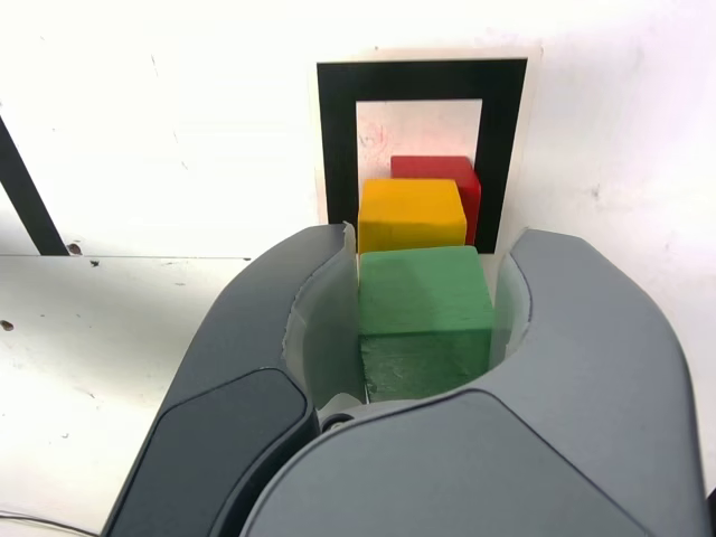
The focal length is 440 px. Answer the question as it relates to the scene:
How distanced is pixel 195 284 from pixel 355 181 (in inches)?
5.06

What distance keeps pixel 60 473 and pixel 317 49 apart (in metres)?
0.472

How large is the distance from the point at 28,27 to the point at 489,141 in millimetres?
228

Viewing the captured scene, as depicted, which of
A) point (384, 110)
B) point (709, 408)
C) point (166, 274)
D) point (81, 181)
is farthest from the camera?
point (709, 408)

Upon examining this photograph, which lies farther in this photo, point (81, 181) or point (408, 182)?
point (81, 181)

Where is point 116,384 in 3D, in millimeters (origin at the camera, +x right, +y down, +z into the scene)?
(-191, 93, 348)

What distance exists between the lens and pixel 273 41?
20.1 centimetres

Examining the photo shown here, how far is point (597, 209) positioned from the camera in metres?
0.238

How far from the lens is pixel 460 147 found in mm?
224

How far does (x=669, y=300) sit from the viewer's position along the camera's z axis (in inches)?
10.58

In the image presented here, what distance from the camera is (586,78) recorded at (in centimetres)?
20.2

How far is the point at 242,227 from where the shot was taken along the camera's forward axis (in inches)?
10.17

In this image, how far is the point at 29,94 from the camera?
0.222 metres

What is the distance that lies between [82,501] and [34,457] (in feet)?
0.273

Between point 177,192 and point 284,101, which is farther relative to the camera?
point 177,192

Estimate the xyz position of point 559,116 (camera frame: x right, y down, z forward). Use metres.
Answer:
(0.100, -0.074, 0.212)

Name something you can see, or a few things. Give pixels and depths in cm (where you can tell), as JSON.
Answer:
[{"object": "yellow cube", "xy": [411, 214], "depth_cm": 16.5}, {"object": "red cube", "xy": [442, 168], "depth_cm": 21.6}, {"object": "strip", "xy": [28, 196], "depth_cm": 25.5}, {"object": "green cube", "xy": [426, 301]}]

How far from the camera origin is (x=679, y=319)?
27.6 centimetres
